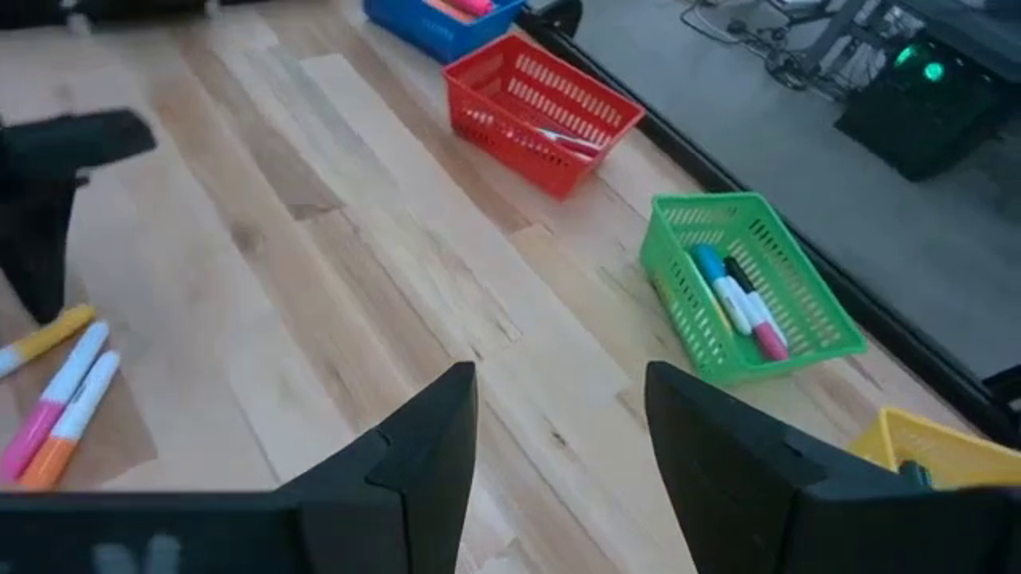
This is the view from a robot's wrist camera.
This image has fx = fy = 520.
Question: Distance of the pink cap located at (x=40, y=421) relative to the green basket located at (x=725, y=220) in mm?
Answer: 473 mm

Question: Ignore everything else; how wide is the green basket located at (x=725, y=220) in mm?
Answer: 118 mm

